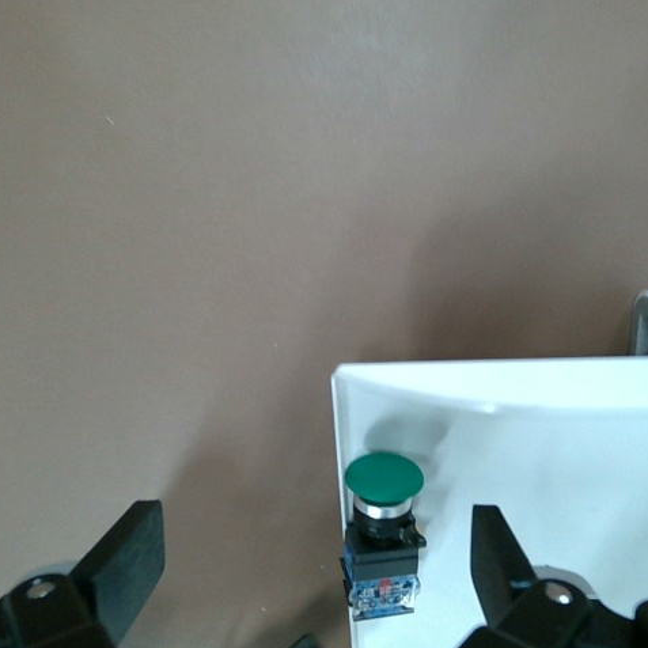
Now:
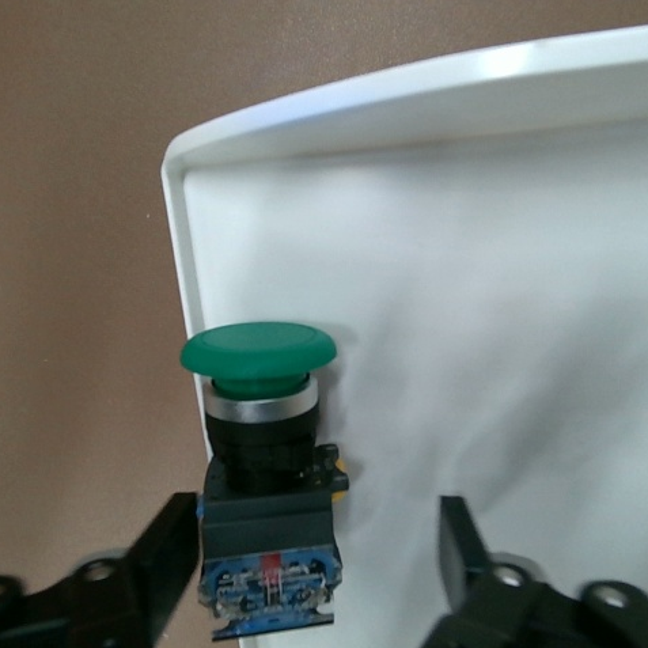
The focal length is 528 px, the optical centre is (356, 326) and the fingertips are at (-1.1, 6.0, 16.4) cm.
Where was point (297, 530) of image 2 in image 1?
[399, 567]
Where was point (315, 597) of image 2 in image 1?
[405, 599]
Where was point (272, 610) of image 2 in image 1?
[384, 606]
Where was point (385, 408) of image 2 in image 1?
[444, 495]
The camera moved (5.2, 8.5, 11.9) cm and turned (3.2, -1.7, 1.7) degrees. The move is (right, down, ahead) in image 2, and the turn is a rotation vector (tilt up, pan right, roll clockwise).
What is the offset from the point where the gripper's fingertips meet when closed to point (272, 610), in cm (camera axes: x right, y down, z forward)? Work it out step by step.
In image 1: (384, 606)
Lens distortion: small
With the camera's turn undone = (384, 606) rotated by (-3.2, 1.7, -1.7) degrees = (410, 644)
Parallax in x = 410 - 272 = 138 px
Pixels from centre = 410 - 356 = 54 px
Depth = (focal length * move right - pixels from centre * move ahead) / parallax = (528 * 5.2 - 54 * 11.9) / 138 = (2745.6 - 642.6) / 138 = 2103 / 138 = 15.2 cm
Right of the camera = (x - centre x) * depth / focal length = (272 - 356) * 15.2 / 528 = -2.4 cm
Down from the camera = (y - centre y) * depth / focal length = (610 - 326) * 15.2 / 528 = 8.2 cm
Offset = (right, down, depth) - fingertips = (-2.4, 8.2, 15.2) - (-1.1, 6.0, 16.4) = (-1.3, 2.2, -1.2) cm
Is that point where the fingertips would close? no
